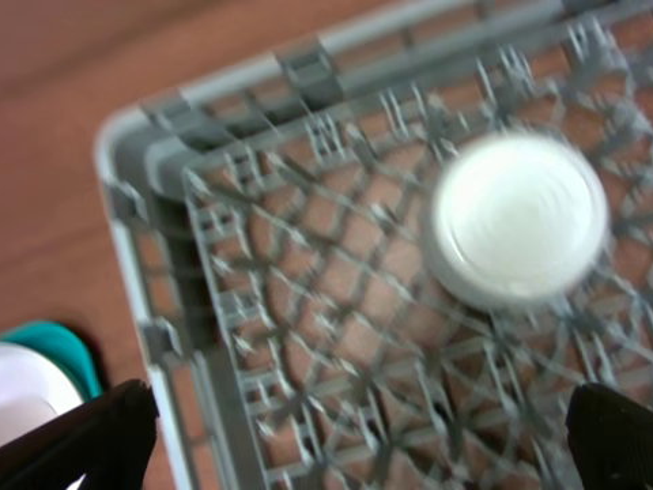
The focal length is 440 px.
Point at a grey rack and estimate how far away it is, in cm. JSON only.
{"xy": [374, 387], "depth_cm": 34.3}
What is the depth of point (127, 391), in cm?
8.6
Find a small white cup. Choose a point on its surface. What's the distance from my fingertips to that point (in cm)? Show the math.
Where the fingertips would meet: at (359, 405), depth ~ 9.5 cm
Small white cup: at (517, 210), depth ~ 25.4 cm
Ahead = object depth - fingertip depth = 25.4 - 9.5 = 15.9 cm
Right of the fingertips ~ 9.0 cm
Down from the fingertips ~ -5.4 cm
Total distance = sqrt(ahead**2 + right**2 + down**2) = sqrt(15.9**2 + 9.0**2 + (-5.4)**2) = 19.1 cm
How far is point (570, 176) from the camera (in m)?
0.253
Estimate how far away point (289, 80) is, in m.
0.300
